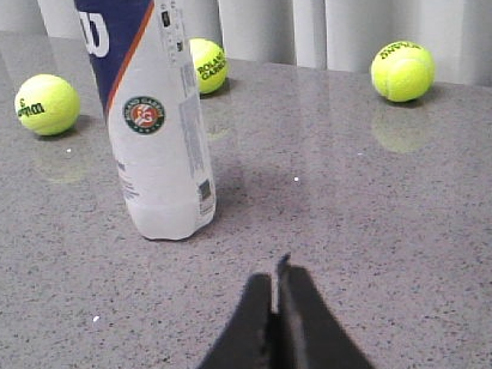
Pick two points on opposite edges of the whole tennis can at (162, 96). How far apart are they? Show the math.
Physical span ≈ 6.8 cm
Opposite edges: (103, 108), (198, 90)
Apparent span = √((198 - 103)² + (108 - 90)²) = 97 px
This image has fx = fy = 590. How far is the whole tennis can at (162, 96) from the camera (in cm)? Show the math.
Depth = focal length · physical span / apparent span = 590 · 6.8 / 97 = 41.4 cm
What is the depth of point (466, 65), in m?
0.695
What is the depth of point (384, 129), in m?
0.618
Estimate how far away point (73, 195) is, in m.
0.558
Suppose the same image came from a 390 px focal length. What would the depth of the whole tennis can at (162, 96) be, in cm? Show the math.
Depth = focal length · physical span / apparent span = 390 · 6.8 / 97 = 27.3 cm
